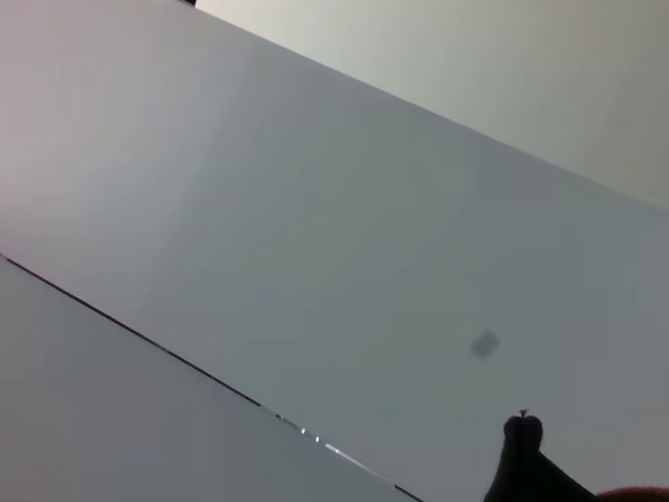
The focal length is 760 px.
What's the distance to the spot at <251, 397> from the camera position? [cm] 92.4 cm
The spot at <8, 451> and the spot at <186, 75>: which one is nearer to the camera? the spot at <8, 451>
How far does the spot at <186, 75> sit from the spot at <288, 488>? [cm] 48.8 cm
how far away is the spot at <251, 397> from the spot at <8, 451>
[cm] 29.8 cm
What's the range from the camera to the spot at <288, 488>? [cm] 80.5 cm
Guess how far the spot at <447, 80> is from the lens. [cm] 94.7 cm
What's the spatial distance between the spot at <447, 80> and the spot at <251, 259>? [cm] 32.3 cm
